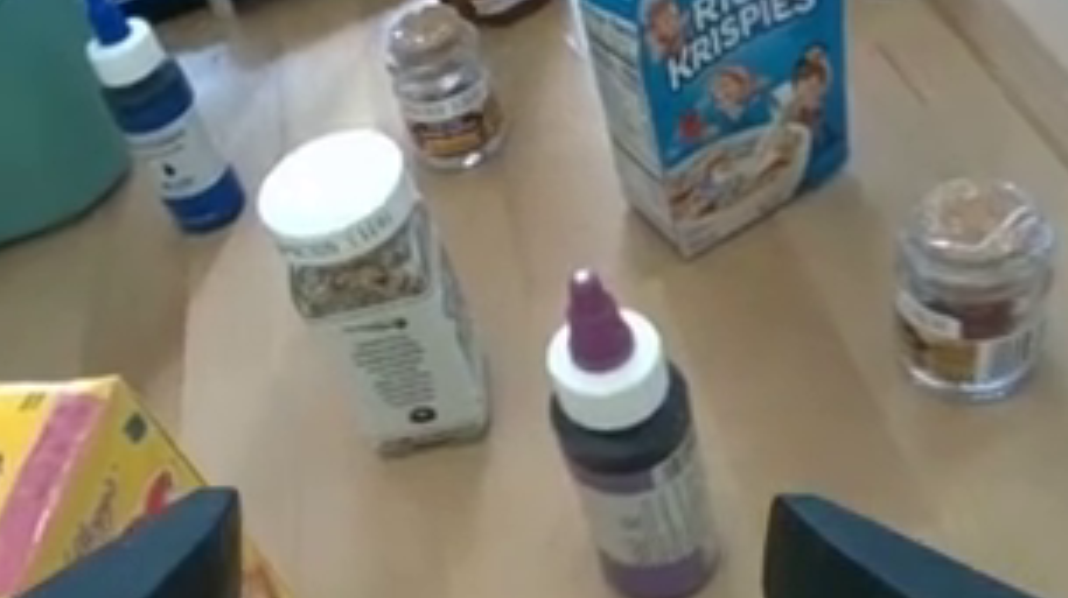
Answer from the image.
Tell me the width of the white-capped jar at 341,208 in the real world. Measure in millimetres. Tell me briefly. That'd be about 46 mm.
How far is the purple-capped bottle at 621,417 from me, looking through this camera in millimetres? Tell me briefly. I'd say 271 mm.
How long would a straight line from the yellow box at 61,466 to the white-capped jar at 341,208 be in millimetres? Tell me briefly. They're about 109 mm apart.
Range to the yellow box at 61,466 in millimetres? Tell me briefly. The depth is 266 mm.
